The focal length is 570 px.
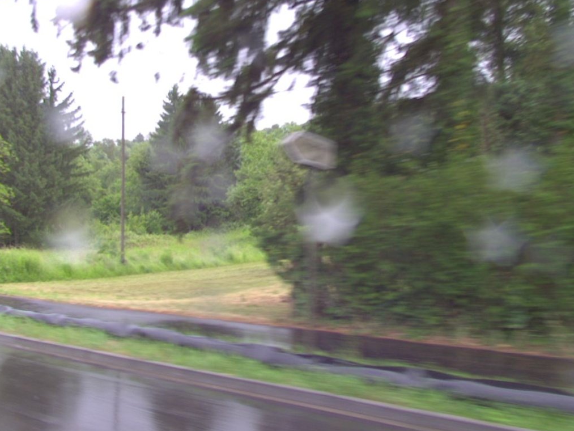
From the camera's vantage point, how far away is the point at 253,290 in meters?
23.3

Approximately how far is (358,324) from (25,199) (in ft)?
161

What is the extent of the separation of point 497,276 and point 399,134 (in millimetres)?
5143

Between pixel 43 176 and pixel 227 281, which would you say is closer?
pixel 227 281

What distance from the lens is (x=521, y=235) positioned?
8.50m

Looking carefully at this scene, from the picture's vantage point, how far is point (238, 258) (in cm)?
4645

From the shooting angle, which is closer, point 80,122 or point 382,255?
point 382,255

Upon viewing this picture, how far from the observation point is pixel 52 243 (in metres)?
55.3

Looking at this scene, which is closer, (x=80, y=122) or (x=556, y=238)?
(x=556, y=238)

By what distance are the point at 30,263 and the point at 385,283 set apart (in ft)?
75.1

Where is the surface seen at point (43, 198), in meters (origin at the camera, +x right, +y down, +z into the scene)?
(-23.67, -1.69, 52.61)

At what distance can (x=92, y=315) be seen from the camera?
453 inches

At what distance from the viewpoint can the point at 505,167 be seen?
28.1 feet

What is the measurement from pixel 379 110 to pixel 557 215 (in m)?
4.50

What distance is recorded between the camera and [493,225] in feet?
29.2

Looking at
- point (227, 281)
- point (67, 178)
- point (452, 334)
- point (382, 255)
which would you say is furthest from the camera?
point (67, 178)

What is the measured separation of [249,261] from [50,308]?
35.3m

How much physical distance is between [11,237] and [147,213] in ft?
89.4

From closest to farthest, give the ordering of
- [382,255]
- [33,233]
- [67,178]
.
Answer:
[382,255] < [33,233] < [67,178]

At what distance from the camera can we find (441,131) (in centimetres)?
1387

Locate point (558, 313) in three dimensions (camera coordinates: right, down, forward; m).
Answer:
(3.76, 1.34, 8.44)

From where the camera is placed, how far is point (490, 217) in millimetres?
8747

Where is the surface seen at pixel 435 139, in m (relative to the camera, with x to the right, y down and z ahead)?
(3.33, -1.67, 13.59)
